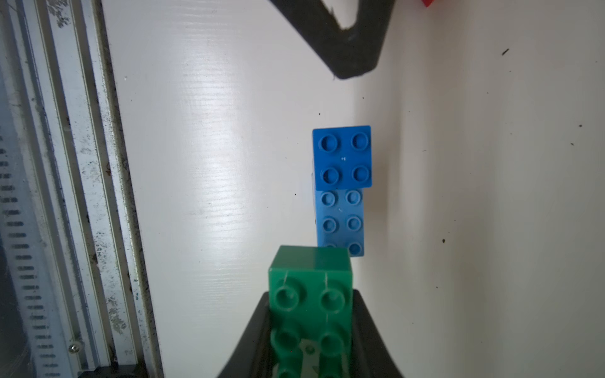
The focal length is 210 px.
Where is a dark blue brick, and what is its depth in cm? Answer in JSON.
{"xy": [342, 156], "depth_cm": 11.2}
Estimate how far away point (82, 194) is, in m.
0.212
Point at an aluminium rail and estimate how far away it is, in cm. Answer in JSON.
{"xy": [65, 196], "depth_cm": 20.9}
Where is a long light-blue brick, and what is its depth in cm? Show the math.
Position in the image: (342, 219)
Opposite edges: (316, 224), (363, 222)
Span in the image = √((363 − 316)² + (224 − 222)²) = 47 px
True span ≈ 2.6 cm
Depth = focal length × true span / span in the image = 210 × 2.6 / 47 = 11.6 cm
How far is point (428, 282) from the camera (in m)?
0.233
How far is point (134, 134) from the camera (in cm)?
20.3
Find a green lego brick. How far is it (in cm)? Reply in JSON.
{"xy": [311, 292], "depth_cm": 7.9}
